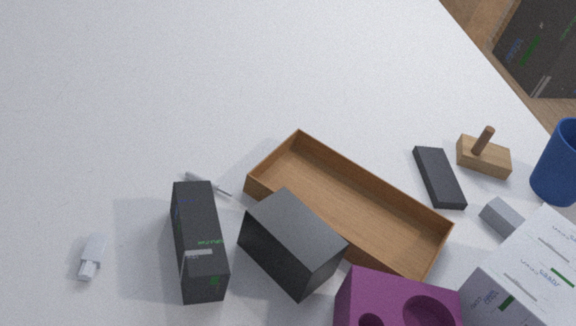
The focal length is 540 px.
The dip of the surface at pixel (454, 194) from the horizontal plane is 0 deg.
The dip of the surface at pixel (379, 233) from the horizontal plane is 0 deg.
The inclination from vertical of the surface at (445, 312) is 1 deg.
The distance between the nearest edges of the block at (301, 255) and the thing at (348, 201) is 8 millimeters.
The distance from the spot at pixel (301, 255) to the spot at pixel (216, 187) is 141 millimeters.
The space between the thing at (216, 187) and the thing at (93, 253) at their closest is 112 millimeters.
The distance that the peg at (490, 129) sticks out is 41 millimeters.
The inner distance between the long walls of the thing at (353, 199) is 104 millimeters.
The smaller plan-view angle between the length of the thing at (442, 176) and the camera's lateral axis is 83 deg.
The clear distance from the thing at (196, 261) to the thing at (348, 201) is 50 millimeters.
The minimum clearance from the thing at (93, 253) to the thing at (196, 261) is 61 millimeters.
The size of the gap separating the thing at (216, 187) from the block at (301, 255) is 47 millimeters.
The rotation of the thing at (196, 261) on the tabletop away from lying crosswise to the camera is 75 deg.
